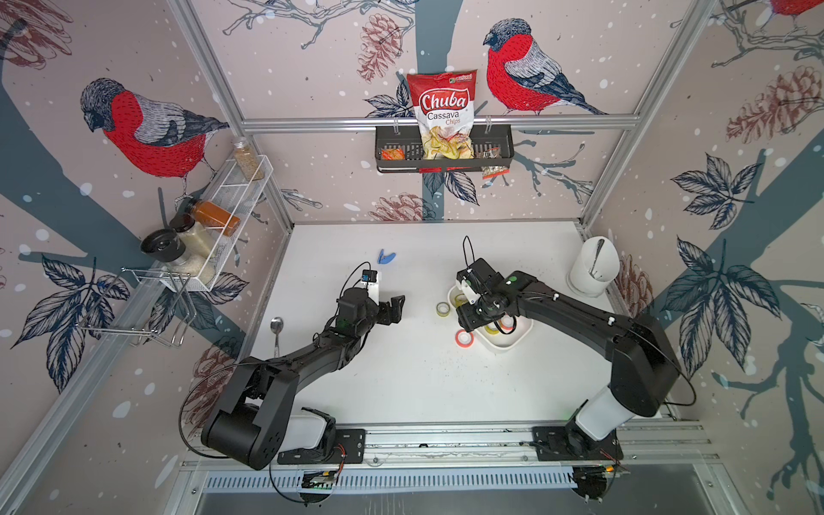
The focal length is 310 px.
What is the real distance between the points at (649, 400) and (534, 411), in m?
0.420
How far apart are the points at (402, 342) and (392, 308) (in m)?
0.158
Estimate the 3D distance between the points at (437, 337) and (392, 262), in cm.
32.3
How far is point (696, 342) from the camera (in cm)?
78.5
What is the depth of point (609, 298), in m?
1.032
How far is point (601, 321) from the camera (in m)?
0.492
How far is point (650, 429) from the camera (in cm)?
77.9
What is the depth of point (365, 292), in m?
0.728
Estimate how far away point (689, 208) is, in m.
0.788
